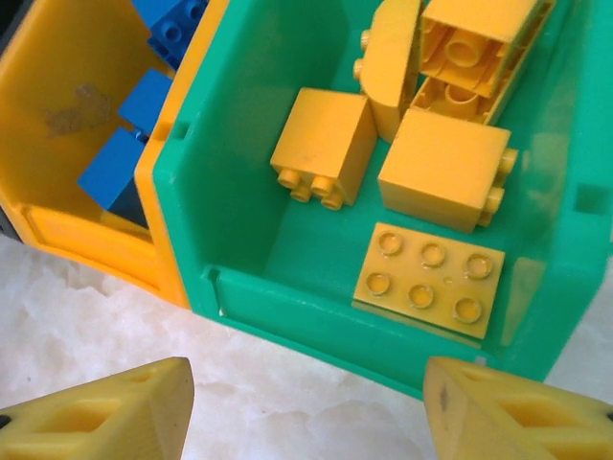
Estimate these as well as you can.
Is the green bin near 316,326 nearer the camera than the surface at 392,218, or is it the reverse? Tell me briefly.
The green bin near 316,326 is in front.
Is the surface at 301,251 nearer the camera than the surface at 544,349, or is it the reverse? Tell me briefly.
The surface at 544,349 is in front.
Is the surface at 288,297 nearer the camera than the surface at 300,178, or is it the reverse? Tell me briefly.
The surface at 288,297 is in front.
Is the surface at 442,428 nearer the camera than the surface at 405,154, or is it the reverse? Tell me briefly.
The surface at 442,428 is in front.
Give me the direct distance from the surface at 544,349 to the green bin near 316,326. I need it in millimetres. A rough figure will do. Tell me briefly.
67 mm or so.
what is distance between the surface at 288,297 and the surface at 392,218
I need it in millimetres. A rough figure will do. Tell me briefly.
66 mm
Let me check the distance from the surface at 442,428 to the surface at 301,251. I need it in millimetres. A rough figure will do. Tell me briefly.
106 mm or so.
